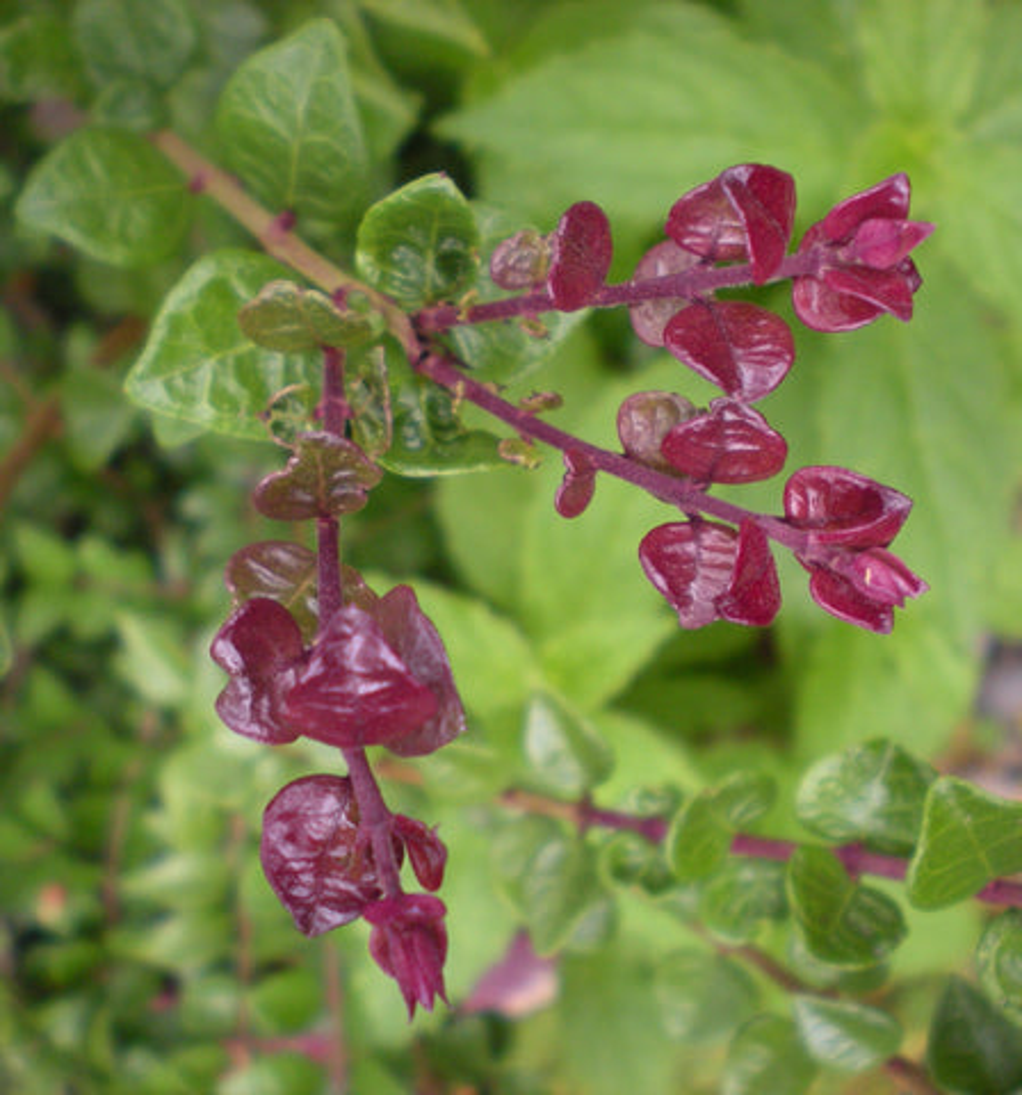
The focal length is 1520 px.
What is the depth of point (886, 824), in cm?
22.4
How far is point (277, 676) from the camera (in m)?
0.171
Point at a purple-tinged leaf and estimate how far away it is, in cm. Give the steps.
Pixel: (423, 669)
Edges: (400, 587), (439, 747)
Apparent size = √((439 - 400)² + (747 - 587)²) = 165 px
Real size ≈ 1.8 cm
Depth = focal length × real size / apparent size = 1520 × 1.8 / 165 = 16.6 cm
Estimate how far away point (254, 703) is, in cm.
17.1
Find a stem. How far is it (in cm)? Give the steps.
Pixel: (327, 607)
Edges: (327, 347), (386, 895)
Apparent size = √((386 - 327)² + (895 - 347)²) = 551 px
Real size ≈ 5.9 cm
Depth = focal length × real size / apparent size = 1520 × 5.9 / 551 = 16.3 cm
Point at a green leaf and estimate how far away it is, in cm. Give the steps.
Pixel: (297, 128)
Edges: (281, 39), (318, 233)
Apparent size = √((318 - 281)² + (233 - 39)²) = 197 px
Real size ≈ 3.1 cm
Depth = focal length × real size / apparent size = 1520 × 3.1 / 197 = 23.9 cm
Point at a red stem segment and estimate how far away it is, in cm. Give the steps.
Pixel: (603, 459)
Edges: (420, 368), (804, 550)
Apparent size = √((804 - 420)² + (550 - 368)²) = 425 px
Real size ≈ 4.6 cm
Depth = focal length × real size / apparent size = 1520 × 4.6 / 425 = 16.5 cm
